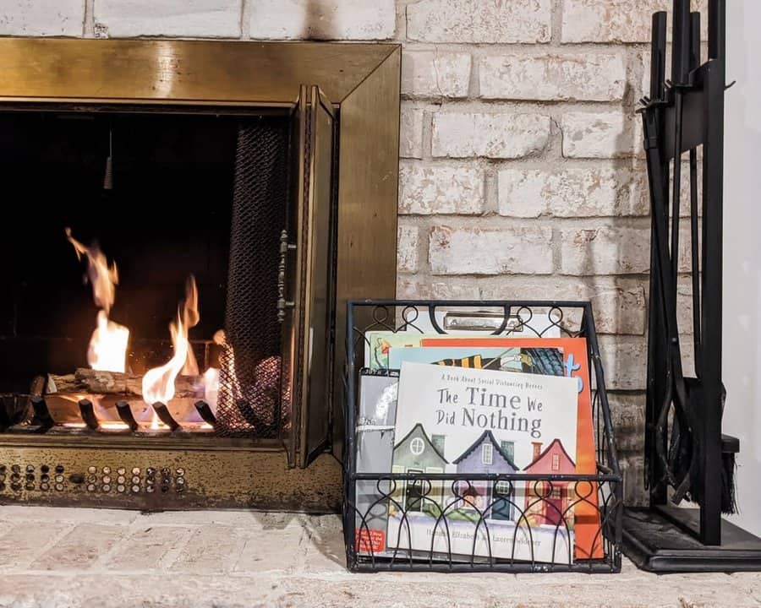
- How long is the orange book located at 583,432 at its longest point (feet)?
- 0.9 feet
- Check whether the width of the black wire basket located at 460,485 is under 0.85 feet. True or false?
- false
- Compute the real length of the mesh screen panel located at 254,285. [feet]
- 1.5 feet
